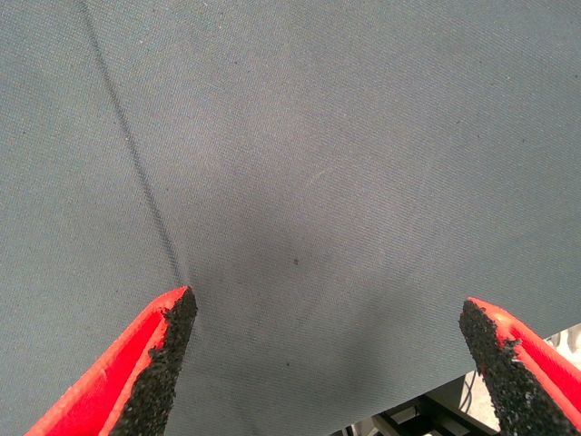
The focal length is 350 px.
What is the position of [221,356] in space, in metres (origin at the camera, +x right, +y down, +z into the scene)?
(-0.032, 0.057, 0.149)

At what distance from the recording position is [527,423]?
0.229 feet

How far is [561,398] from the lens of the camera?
0.063 metres

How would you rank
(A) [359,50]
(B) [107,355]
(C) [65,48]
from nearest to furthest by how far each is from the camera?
(B) [107,355], (C) [65,48], (A) [359,50]

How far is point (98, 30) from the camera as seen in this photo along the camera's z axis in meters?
0.129

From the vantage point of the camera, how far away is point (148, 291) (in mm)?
140

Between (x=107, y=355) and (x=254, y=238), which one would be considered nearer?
(x=107, y=355)

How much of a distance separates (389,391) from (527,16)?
193 mm

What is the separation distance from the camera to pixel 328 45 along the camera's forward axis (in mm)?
149

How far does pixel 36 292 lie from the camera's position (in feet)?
0.430

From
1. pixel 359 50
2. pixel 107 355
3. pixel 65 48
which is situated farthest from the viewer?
pixel 359 50

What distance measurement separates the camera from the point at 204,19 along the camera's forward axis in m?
0.137

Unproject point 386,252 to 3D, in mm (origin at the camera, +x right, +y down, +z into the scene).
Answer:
(41, 14, 162)

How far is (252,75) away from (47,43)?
0.243ft

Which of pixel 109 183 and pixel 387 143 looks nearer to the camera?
pixel 109 183

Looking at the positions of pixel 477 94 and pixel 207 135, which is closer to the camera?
pixel 207 135

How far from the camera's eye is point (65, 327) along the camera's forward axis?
0.134 meters

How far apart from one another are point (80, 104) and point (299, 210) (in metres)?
0.092

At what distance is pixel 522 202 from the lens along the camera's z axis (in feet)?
0.576

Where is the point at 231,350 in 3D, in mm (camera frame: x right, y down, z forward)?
(-28, 55, 149)

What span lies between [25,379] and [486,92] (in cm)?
23.1

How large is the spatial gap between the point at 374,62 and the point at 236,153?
73 mm

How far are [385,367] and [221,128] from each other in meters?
0.131
